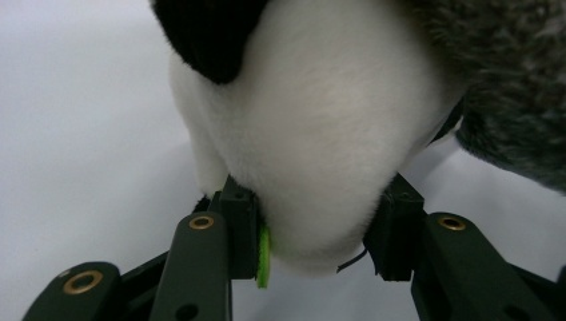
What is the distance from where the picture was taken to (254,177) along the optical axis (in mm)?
84

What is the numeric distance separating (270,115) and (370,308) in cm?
12.2

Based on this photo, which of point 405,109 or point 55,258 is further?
point 55,258

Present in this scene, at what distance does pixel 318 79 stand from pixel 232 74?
2.3 cm

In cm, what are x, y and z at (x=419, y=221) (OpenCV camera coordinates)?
(3.6, 1.6, 7.6)

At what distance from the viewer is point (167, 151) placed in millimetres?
170

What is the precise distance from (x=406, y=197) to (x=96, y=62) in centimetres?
21.0

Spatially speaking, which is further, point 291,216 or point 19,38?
point 19,38

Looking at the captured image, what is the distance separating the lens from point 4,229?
12.2 centimetres

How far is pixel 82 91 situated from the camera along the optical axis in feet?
0.58

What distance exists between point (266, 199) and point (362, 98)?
0.129 feet

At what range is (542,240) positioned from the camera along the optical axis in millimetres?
230

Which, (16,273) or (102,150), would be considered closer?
(16,273)

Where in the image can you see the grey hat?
(507, 86)

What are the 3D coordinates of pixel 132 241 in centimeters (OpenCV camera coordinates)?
(-7.1, 3.8, 13.5)

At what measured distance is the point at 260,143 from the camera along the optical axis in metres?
0.08

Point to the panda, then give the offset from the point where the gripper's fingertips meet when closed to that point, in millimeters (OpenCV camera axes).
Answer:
(314,134), offset (-2, -14, -42)

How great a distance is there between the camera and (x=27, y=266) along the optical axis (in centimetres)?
11.7

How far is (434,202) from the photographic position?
0.22 m
